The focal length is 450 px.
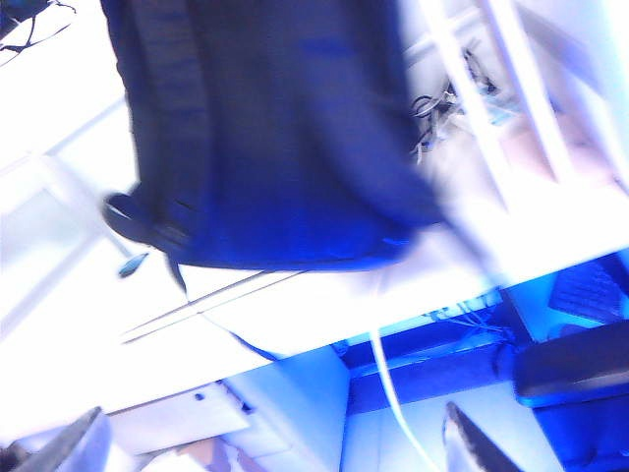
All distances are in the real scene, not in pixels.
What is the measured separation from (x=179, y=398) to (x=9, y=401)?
40.4cm

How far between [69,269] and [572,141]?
1.229 m

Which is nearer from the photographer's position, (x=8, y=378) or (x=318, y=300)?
(x=318, y=300)

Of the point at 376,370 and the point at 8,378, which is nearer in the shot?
the point at 8,378

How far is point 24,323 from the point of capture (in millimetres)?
1097

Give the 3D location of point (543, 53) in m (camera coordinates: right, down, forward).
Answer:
(0.333, -0.270, 0.669)

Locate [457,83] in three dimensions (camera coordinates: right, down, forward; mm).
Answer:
(155, -171, 508)

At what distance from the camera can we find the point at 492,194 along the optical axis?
26.08 inches

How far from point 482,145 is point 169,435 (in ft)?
3.241

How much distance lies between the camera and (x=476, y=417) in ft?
4.039

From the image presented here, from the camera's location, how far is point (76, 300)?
4.008ft

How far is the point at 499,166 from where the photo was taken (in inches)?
21.85

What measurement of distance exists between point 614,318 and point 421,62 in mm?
638

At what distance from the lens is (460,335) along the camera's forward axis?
1.441m

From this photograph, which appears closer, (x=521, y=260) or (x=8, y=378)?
(x=521, y=260)

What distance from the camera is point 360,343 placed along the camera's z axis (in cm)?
152.3

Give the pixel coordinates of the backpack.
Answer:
[275,129]

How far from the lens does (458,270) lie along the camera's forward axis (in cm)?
57.3
